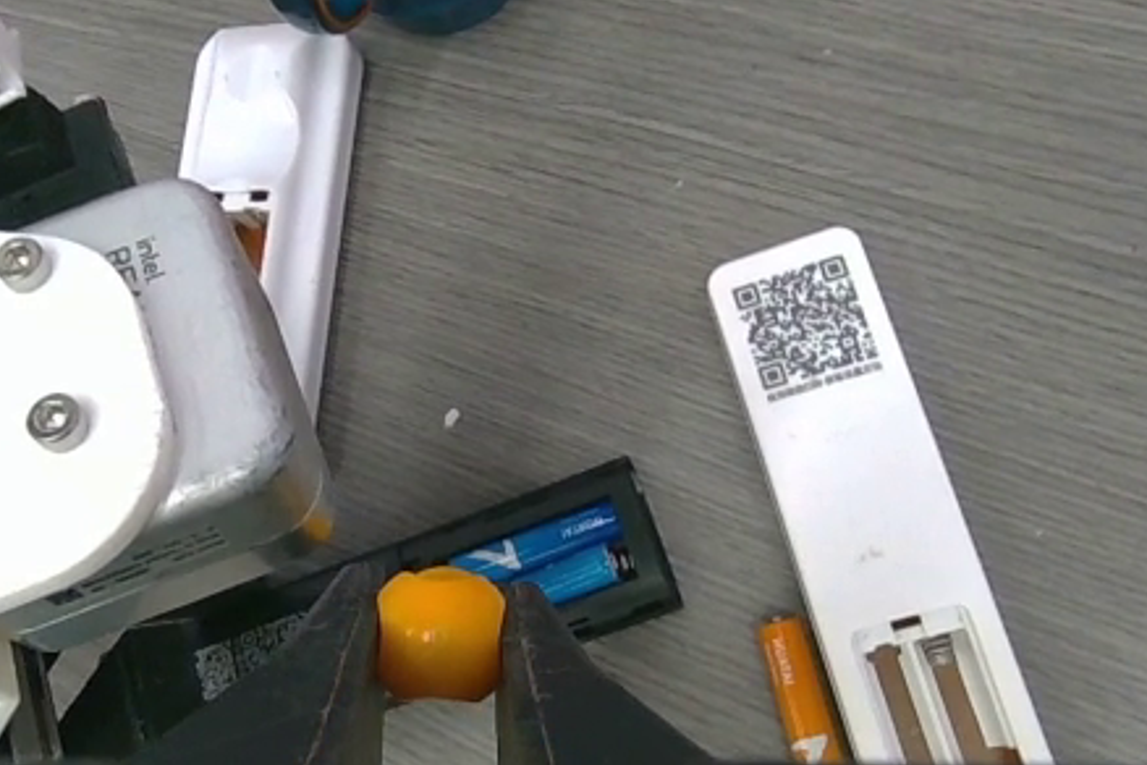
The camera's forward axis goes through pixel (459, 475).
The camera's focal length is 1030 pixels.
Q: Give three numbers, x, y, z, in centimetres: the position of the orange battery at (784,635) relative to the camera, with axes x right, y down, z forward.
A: 7.2, 3.6, 22.8
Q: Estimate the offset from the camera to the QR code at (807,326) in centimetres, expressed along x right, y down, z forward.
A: 7.8, -3.3, 22.8
